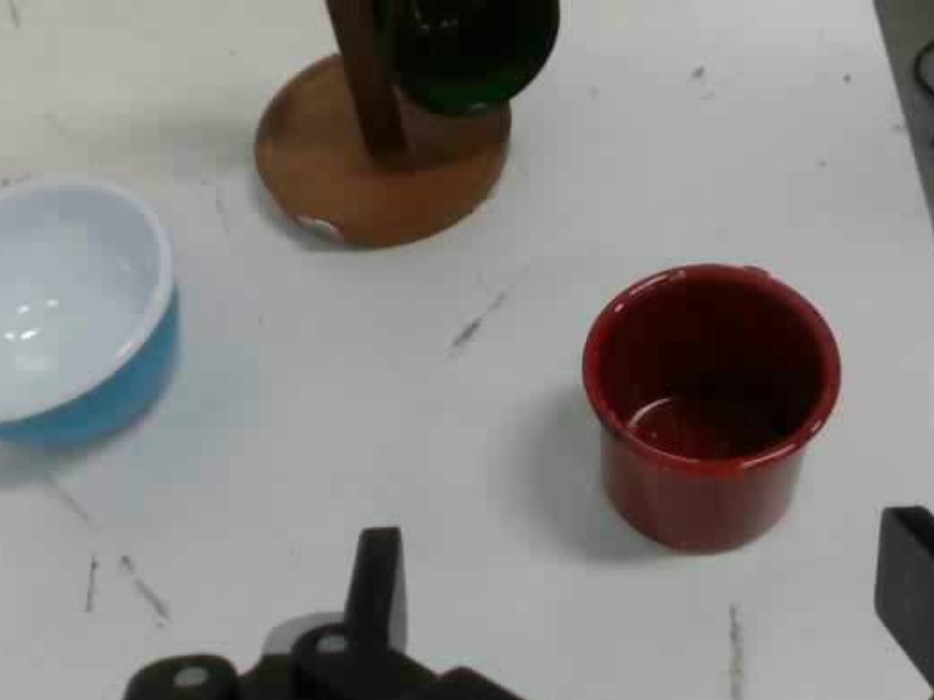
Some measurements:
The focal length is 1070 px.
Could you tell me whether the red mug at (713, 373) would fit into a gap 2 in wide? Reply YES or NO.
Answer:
NO
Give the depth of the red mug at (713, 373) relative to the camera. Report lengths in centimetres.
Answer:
47.6 cm
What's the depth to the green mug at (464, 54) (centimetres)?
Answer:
54.4 cm
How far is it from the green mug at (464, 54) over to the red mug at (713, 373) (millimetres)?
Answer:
208 mm
